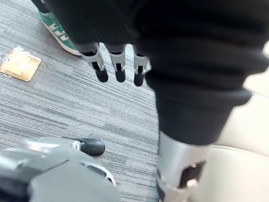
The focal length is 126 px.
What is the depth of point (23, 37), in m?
0.504
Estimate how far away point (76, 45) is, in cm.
9.8
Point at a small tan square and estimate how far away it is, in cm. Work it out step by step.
Position in the image: (18, 63)
Edge pixels: (14, 76), (26, 52)
Apparent span = sqrt((26 - 14)**2 + (76 - 52)**2) = 27 px
Physical span ~ 10.6 cm
Distance from the camera = focal length * physical span / apparent span = 126 * 10.6 / 27 = 49.5 cm
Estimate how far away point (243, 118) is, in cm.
35.7
